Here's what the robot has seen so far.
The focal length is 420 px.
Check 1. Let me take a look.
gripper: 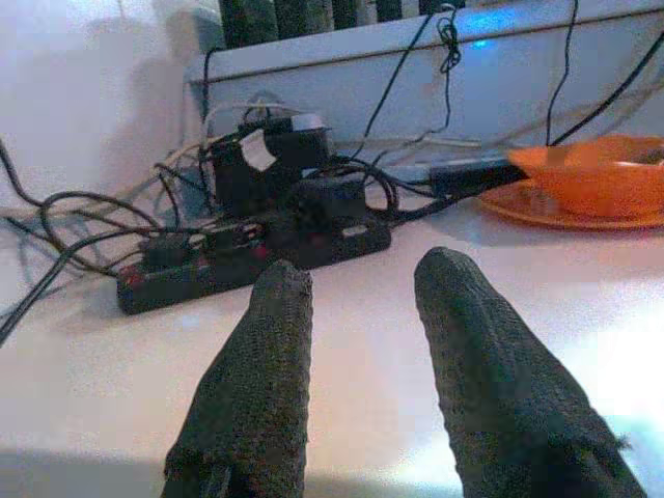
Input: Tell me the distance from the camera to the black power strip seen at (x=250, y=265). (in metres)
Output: around 0.359 meters
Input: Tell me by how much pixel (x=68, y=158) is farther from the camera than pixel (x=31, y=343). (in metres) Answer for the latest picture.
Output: around 0.140 meters
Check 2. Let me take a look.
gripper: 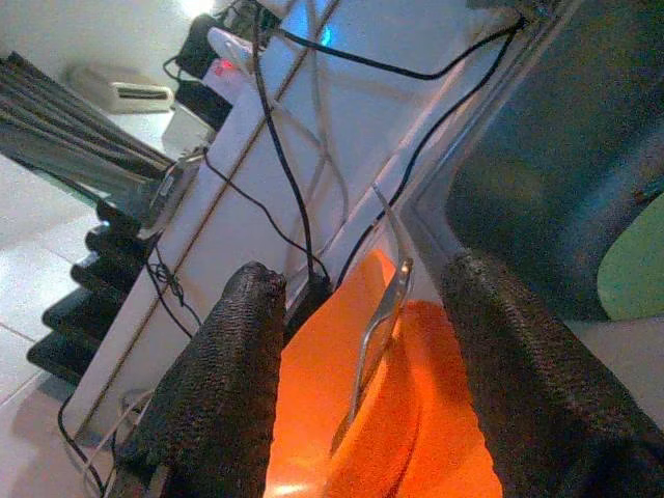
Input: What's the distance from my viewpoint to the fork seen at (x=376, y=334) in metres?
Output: around 0.217 meters
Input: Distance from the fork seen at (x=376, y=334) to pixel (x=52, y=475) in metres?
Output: around 0.697 meters
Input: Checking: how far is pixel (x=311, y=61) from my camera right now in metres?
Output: around 0.483 meters
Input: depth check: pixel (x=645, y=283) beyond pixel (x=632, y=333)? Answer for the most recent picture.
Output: yep
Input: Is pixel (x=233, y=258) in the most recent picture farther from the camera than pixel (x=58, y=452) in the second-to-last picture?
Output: yep
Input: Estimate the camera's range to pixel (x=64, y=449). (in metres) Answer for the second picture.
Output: around 0.683 meters
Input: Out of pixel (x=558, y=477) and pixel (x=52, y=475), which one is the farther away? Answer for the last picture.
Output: pixel (x=52, y=475)
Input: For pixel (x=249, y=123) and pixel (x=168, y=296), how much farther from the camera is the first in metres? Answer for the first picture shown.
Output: around 0.239 meters
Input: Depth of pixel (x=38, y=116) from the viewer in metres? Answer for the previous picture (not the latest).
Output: around 0.414 meters
